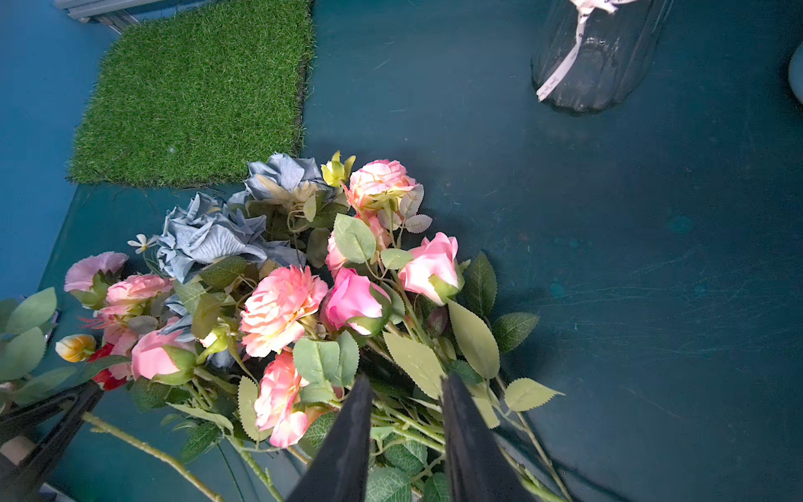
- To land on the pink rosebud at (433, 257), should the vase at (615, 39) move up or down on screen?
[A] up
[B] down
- B
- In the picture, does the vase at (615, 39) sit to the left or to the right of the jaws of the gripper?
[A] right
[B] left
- A
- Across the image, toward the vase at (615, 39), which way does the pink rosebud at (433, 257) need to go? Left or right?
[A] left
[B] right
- B
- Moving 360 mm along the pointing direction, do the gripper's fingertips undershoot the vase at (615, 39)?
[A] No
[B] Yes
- A
